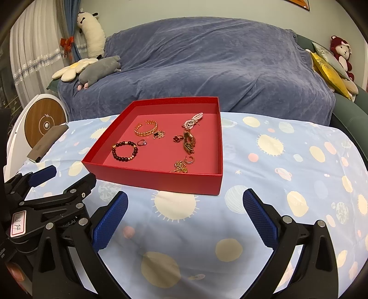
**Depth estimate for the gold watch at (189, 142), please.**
28.2 cm.

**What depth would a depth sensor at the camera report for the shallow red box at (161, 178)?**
18.8 cm.

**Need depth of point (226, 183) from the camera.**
21.4 cm.

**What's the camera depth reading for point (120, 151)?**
29.3 cm.

